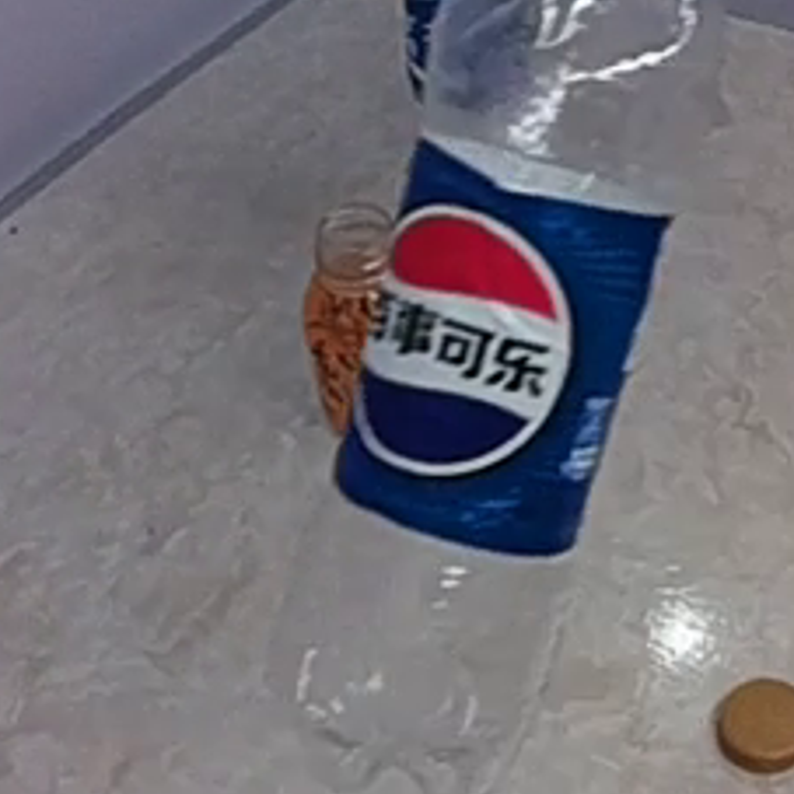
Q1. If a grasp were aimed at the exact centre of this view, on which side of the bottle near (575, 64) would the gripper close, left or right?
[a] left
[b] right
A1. a

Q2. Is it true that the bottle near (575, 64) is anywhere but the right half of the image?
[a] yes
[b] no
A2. b

